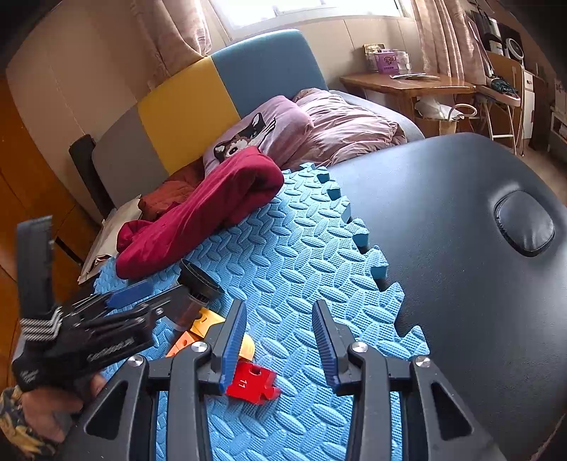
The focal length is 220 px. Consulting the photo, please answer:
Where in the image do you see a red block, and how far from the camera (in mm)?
(253, 384), 144 mm

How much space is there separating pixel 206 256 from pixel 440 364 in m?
0.294

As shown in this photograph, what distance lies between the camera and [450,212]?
0.675 ft

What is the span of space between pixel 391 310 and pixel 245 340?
125 mm

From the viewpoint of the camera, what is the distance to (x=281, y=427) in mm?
128

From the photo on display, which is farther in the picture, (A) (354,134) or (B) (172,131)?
(B) (172,131)

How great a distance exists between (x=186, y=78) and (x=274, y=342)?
92.9cm

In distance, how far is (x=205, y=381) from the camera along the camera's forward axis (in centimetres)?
6.3

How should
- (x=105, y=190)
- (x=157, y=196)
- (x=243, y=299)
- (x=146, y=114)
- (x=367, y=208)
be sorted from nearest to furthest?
(x=243, y=299), (x=367, y=208), (x=157, y=196), (x=146, y=114), (x=105, y=190)

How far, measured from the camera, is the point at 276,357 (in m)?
0.171

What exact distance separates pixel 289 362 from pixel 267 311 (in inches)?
2.18

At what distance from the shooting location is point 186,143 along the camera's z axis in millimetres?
748

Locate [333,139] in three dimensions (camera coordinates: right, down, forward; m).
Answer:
(0.114, -0.226, 0.406)

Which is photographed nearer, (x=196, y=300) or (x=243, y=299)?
(x=196, y=300)

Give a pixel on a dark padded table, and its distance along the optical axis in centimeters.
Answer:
(461, 283), 14.9 centimeters

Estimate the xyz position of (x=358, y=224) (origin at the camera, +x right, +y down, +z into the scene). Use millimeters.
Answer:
(90, -26, 234)

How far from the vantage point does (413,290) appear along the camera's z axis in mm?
166

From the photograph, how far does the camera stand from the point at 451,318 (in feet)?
0.443

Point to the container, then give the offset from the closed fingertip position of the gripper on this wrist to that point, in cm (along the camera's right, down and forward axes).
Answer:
(202, 282), offset (-7.3, -0.3, 6.5)

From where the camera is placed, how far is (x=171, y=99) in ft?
2.093
